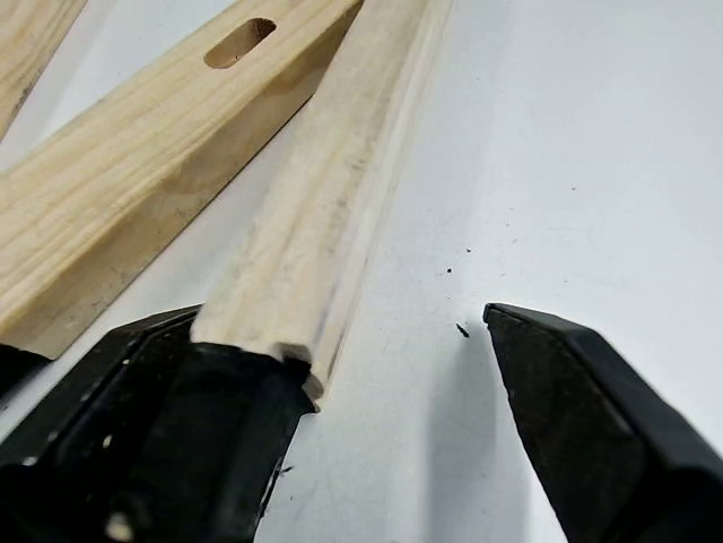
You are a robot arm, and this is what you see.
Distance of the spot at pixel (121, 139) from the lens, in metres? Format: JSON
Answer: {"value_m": 0.105}
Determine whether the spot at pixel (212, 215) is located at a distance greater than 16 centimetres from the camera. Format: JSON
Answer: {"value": false}
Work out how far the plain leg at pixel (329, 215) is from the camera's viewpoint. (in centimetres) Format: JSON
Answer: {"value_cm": 7.6}
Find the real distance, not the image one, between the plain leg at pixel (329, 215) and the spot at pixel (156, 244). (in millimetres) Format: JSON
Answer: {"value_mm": 67}
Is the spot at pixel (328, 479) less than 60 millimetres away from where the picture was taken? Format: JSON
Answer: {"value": false}
